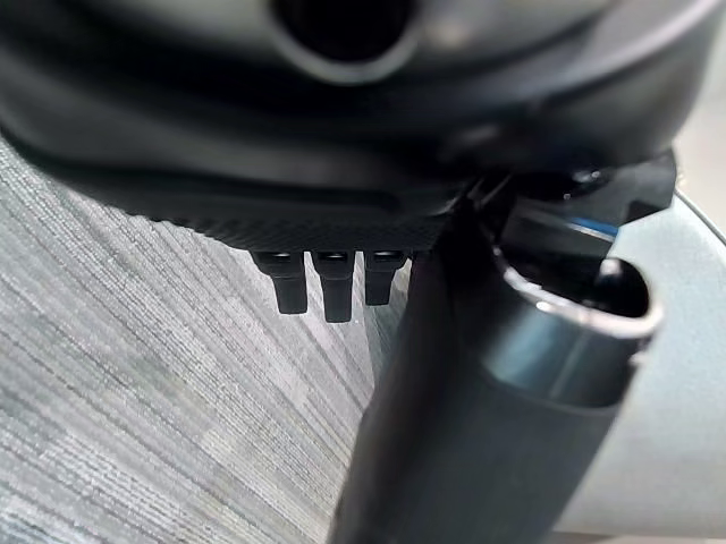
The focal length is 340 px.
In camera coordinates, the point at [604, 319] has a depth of 2.1 inches.
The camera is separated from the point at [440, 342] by 2.4 inches.
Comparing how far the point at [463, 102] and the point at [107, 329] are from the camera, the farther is the point at [107, 329].
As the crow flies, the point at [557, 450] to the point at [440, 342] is 1.0 inches.
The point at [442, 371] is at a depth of 2.4 inches.
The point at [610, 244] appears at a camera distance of 2.5 inches.
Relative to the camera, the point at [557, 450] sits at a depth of 2.3 inches.
